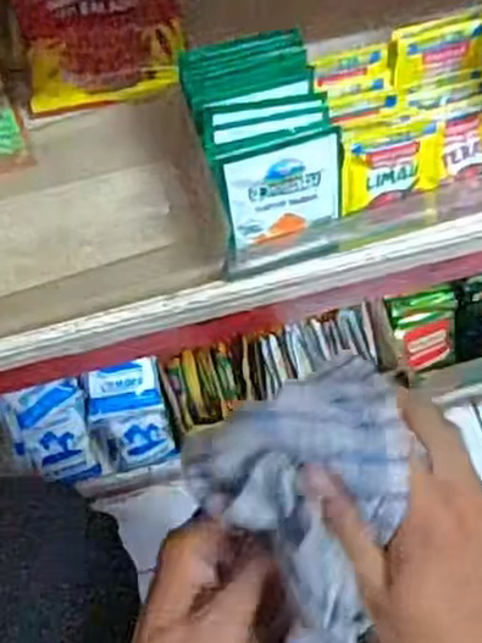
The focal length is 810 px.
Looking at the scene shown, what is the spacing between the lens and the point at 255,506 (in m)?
0.340

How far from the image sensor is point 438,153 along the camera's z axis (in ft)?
1.845

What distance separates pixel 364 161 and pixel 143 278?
0.161 metres

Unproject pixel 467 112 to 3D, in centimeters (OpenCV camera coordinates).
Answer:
(15.0, -13.7, 58.5)

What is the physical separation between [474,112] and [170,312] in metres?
0.246

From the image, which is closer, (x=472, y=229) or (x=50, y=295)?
(x=50, y=295)

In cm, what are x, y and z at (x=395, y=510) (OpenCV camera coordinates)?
(6.6, 8.2, 35.0)

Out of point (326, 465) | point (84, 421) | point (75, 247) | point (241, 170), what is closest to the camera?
point (326, 465)

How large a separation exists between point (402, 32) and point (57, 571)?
2.099 feet

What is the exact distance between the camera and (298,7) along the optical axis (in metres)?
0.670

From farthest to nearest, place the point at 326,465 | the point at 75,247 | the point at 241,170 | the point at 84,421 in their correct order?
the point at 84,421
the point at 75,247
the point at 241,170
the point at 326,465

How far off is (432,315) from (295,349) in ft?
0.532

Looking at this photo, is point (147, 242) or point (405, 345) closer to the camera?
point (147, 242)

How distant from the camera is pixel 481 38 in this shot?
59.8 centimetres

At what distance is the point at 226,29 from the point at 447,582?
453 millimetres

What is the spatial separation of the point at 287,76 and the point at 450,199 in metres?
0.141

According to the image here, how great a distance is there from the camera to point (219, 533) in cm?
37.3

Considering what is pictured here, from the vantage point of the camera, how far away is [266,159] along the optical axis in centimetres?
50.8

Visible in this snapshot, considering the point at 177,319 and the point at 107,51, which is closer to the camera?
the point at 177,319

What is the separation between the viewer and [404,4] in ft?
2.325

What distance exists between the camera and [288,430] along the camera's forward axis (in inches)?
13.38

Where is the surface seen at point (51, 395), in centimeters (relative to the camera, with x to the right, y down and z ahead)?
(-20.5, 8.0, 86.0)

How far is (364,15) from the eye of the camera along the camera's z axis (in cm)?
69.7
